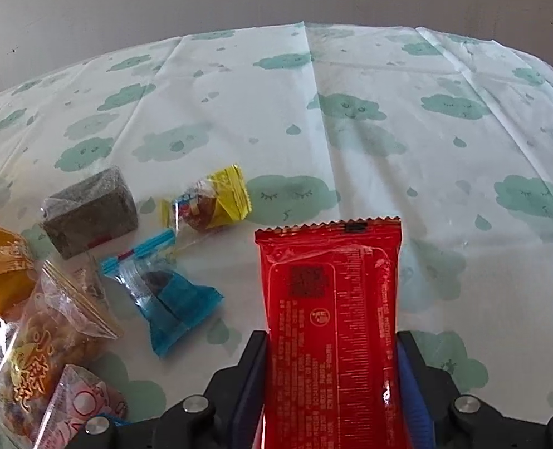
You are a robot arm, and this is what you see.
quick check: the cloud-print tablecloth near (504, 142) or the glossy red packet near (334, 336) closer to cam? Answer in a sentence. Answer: The closer one is the glossy red packet.
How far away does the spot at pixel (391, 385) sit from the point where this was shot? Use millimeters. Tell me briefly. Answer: Depth: 96 millimeters.
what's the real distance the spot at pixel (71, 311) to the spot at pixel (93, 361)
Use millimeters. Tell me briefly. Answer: Around 34 millimeters.
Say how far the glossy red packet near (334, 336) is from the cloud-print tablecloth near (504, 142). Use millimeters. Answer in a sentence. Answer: That's roughly 247 millimeters.
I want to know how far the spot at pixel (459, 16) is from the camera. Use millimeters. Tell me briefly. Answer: Estimated at 895 millimeters.
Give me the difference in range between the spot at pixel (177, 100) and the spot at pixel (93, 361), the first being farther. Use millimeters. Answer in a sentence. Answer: The spot at pixel (177, 100) is farther by 158 millimeters.
